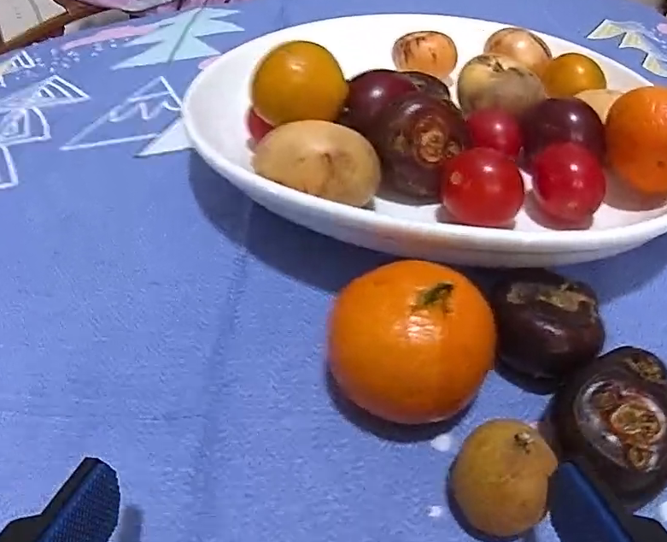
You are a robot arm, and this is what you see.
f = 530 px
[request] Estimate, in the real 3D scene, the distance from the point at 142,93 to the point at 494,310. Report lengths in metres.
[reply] 0.281 m
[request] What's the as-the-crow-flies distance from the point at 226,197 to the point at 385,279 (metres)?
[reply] 0.118 m
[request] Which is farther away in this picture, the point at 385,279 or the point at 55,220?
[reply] the point at 55,220
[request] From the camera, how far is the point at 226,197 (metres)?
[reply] 0.230 m
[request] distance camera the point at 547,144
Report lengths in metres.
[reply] 0.207 m
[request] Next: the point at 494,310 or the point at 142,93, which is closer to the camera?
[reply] the point at 494,310
